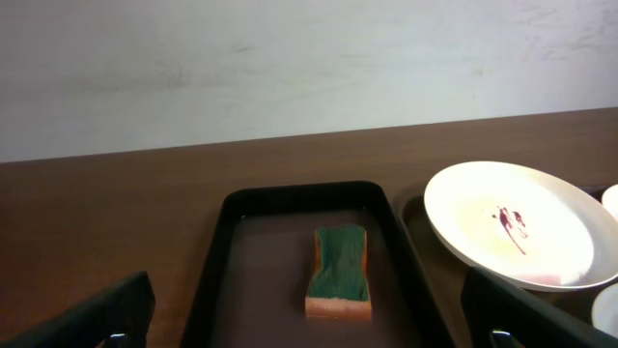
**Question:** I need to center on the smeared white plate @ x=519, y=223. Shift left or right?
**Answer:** right

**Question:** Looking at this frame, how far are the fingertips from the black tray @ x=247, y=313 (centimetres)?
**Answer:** 21.1cm

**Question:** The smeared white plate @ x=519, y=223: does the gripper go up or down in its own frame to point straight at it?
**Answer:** down

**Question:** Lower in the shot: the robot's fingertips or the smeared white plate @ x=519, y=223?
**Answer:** the robot's fingertips

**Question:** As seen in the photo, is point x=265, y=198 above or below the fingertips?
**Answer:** above

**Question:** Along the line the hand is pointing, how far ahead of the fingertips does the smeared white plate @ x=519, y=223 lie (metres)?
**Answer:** 0.217m

